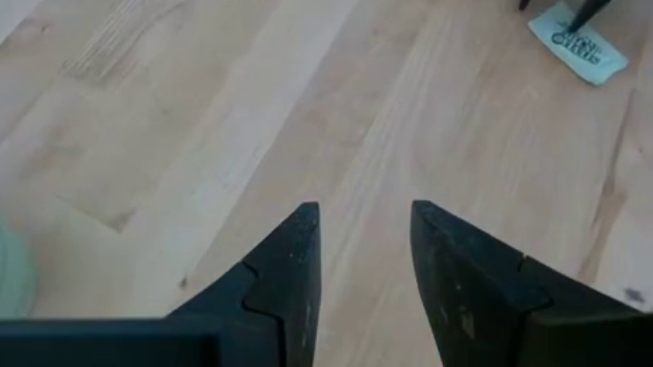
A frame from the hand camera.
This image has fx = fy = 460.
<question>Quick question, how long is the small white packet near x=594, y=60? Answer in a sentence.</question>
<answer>I make the small white packet near x=594, y=60 about 6.0 centimeters.</answer>
